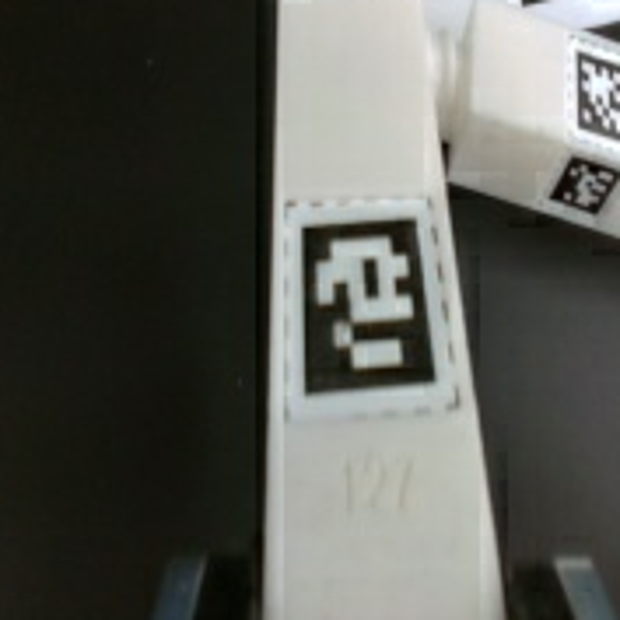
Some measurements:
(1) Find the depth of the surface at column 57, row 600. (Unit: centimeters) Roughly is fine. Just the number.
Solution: 18
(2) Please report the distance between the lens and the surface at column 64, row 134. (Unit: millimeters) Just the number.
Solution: 216
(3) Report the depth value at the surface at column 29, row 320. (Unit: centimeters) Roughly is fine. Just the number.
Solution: 20
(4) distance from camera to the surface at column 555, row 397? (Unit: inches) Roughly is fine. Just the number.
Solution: 8
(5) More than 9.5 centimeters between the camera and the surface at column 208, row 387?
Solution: Yes
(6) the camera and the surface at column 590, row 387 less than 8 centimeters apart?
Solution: No
